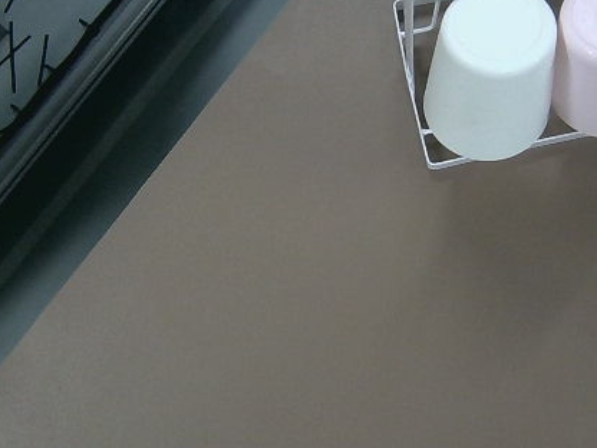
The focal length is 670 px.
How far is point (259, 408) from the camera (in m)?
0.464
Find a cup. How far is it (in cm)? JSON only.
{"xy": [488, 85], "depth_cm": 33.4}
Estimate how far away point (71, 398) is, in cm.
48.2
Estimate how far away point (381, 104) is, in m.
0.499
